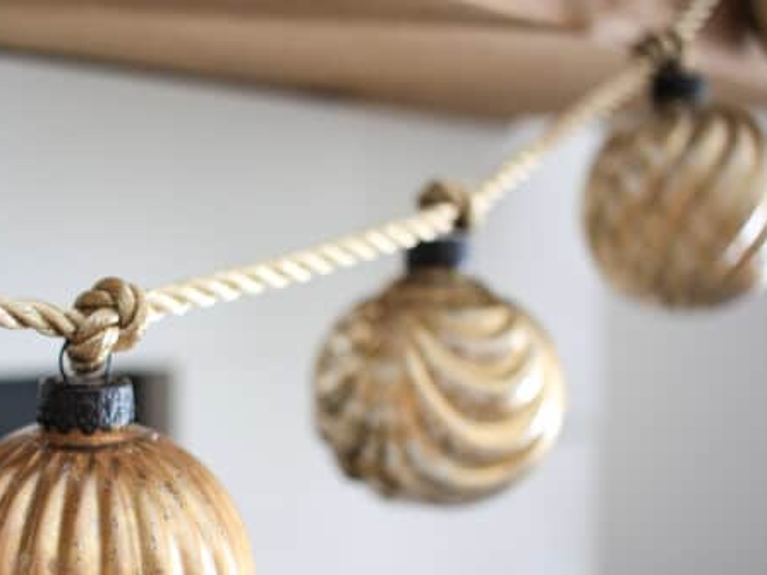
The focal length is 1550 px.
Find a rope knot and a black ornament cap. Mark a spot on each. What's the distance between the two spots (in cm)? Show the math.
Rope knot: pixel (107, 323), depth ≈ 36.1 cm
Black ornament cap: pixel (84, 404), depth ≈ 37.0 cm
Difference across the image ≈ 2.0 cm
Depth difference = 37.0 - 36.1 = 0.9 cm
Total distance = sqrt(difference across the image^2 + depth difference^2) = sqrt(2.0^2 + 0.9^2) = 2.2 cm
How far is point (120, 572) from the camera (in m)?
0.354
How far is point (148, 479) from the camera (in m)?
0.366
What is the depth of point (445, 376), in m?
0.491
